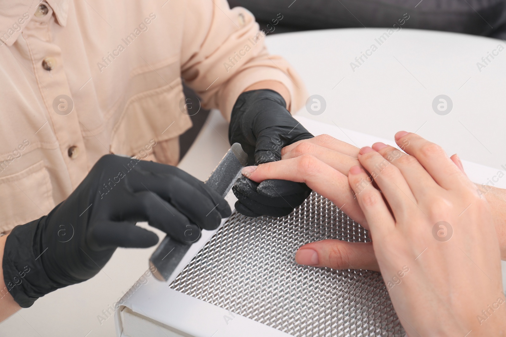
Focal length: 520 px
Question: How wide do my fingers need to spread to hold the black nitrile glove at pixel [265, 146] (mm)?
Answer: Approximately 93 mm.

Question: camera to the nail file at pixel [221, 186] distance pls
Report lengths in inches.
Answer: Roughly 18.7 in from the viewpoint.

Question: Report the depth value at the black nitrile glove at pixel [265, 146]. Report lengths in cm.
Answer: Looks like 55.9 cm.

